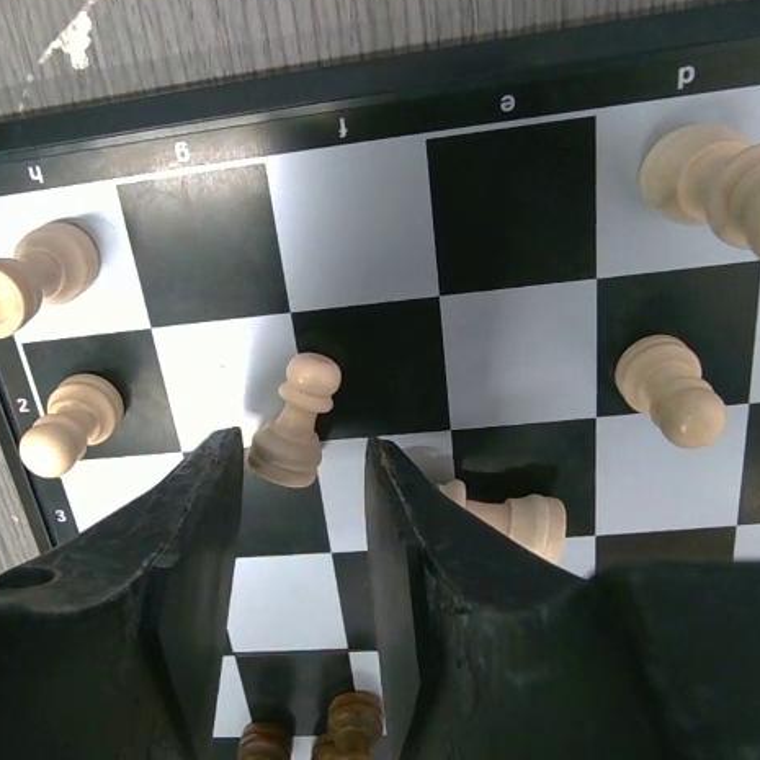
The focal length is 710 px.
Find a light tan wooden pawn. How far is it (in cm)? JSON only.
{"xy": [295, 419], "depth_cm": 14.7}
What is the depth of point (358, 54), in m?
0.146
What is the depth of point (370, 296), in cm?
14.9
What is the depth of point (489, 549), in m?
0.085
